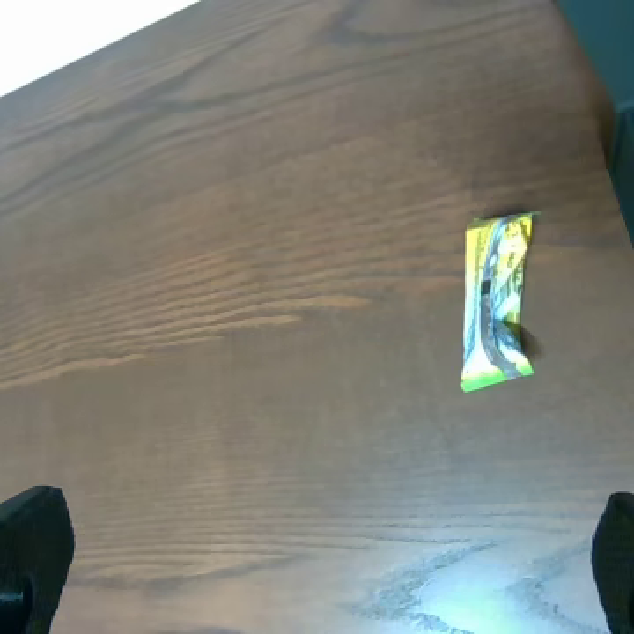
the green packet at (497, 236) horizontal side vs hand = Right
the green packet at (497, 236) forward distance from tips along the tool axis = 0.297 metres
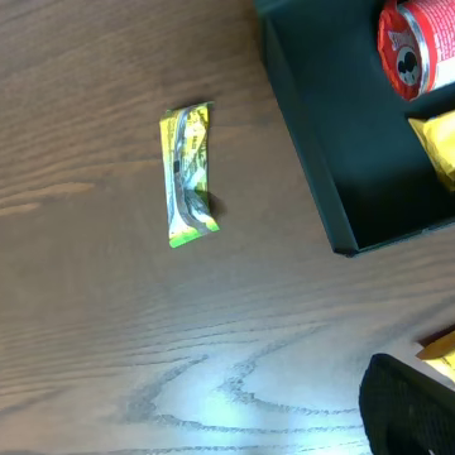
the green packet at (185, 121) horizontal side vs hand = Right
the box at (384, 201) forward distance from tips along the tool axis = 0.239 metres
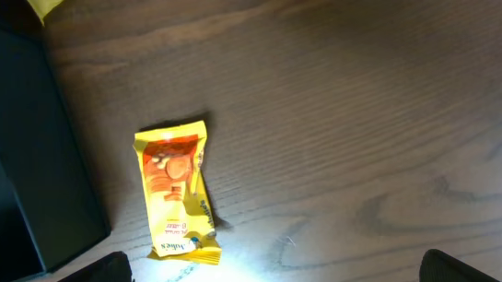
the yellow snack packet at (169, 146) horizontal side vs hand = Left
the yellow snack packet at (169, 146) forward distance from tips along the tool axis = 0.160 metres
